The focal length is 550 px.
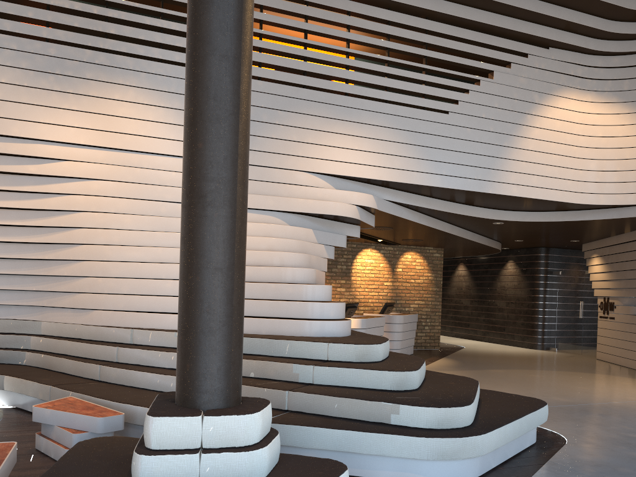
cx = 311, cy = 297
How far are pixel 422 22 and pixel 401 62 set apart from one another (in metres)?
0.68

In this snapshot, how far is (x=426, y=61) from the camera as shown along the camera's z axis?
7.63 m

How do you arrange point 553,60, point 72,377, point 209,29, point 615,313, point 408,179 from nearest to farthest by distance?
point 209,29
point 72,377
point 408,179
point 553,60
point 615,313

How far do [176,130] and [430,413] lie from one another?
14.3 feet

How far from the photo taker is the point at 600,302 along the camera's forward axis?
12455 mm

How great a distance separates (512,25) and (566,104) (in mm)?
1548

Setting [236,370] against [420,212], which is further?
[420,212]

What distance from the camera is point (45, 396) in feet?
17.5

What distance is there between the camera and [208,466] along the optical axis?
110 inches

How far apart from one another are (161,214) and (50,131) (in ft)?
4.65

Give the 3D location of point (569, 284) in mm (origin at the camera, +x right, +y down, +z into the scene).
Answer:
(6532, -344, 13853)

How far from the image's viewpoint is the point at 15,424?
524cm

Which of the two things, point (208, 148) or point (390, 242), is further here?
point (390, 242)

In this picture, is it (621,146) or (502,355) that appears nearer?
(621,146)

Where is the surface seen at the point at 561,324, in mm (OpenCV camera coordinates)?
(6421, 689, 14091)

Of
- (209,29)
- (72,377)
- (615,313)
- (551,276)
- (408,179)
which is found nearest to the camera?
(209,29)

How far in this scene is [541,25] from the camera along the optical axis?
8.07 metres

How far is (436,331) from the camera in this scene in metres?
13.7

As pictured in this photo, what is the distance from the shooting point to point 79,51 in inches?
234

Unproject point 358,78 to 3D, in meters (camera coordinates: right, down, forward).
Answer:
(0.61, -2.88, 7.19)

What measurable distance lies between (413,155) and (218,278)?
527cm

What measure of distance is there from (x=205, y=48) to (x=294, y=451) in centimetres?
282

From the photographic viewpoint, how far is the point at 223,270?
300cm
